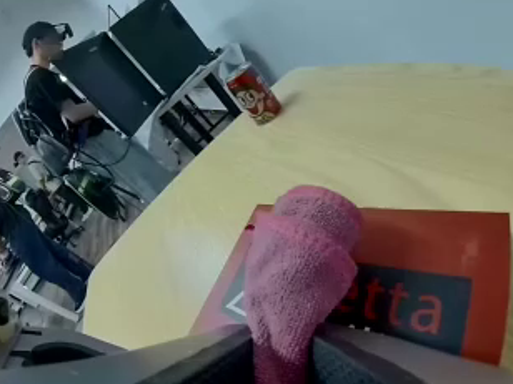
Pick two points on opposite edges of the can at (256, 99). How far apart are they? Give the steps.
Physical size ~ 8.6 cm
Opposite edges: (237, 72), (271, 119)
Size in pixels = sqrt((271 - 237)**2 + (119 - 72)**2) = 58 px
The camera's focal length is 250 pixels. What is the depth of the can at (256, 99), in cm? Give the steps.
Depth = focal length * physical size / size in pixels = 250 * 8.6 / 58 = 37.1 cm
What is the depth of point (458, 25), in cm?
60.0
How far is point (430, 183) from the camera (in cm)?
17.0
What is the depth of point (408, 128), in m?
0.217
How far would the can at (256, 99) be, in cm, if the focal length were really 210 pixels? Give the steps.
Depth = focal length * physical size / size in pixels = 210 * 8.6 / 58 = 31.1 cm
